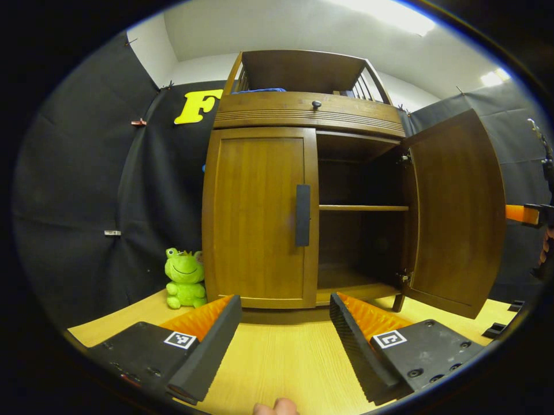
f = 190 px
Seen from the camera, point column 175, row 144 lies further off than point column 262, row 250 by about 44.0 cm.
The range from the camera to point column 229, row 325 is 10.6 cm.
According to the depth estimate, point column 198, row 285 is 52.6 cm from the camera.
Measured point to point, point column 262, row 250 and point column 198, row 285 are 30.6 cm apart.
